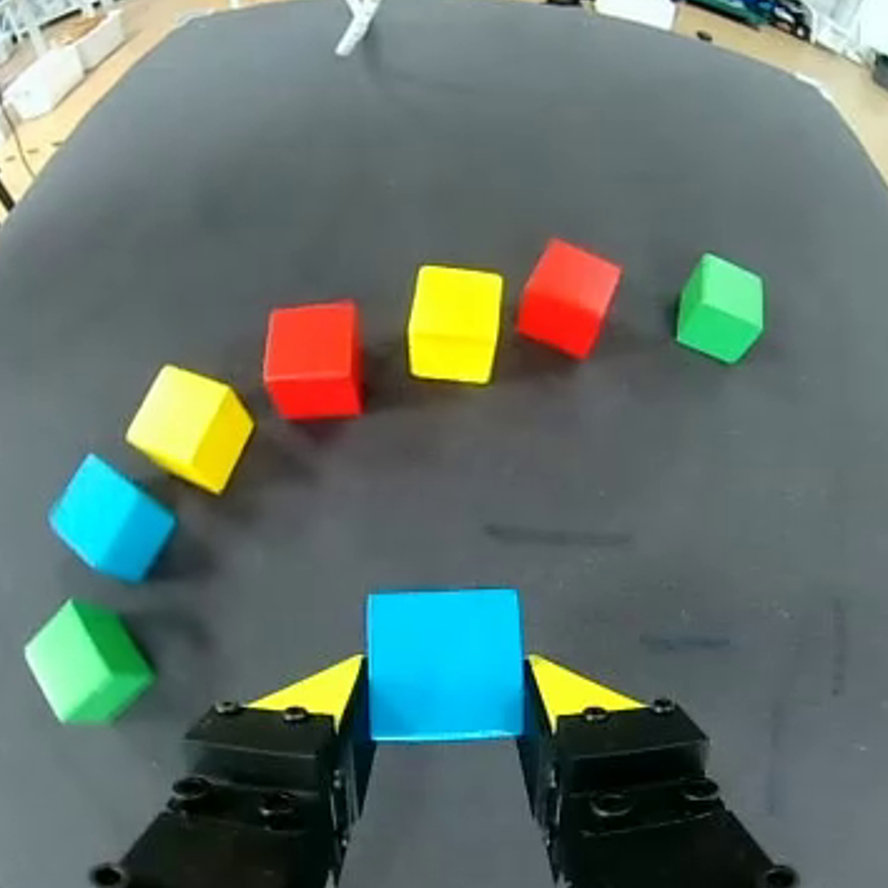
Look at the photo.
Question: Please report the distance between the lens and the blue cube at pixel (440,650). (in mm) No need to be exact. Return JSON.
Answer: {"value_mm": 98}

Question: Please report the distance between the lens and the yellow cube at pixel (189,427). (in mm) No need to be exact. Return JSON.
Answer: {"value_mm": 157}

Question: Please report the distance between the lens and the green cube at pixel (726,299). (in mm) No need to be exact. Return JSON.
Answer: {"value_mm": 189}

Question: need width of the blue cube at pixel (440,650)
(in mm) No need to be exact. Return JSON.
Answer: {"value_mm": 30}

